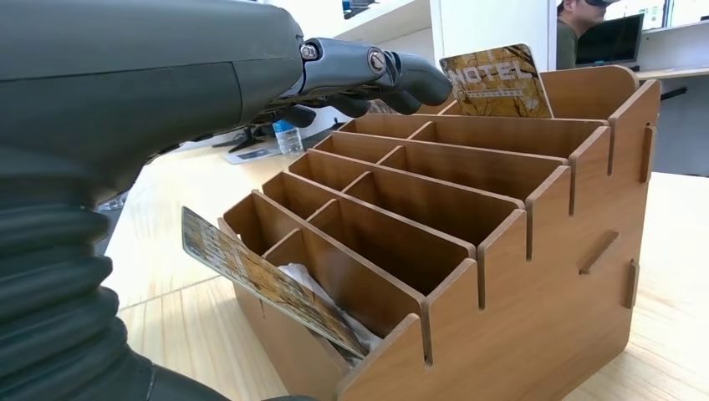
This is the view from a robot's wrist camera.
the spot at [272, 189] distance from lens (inches) = 11.3
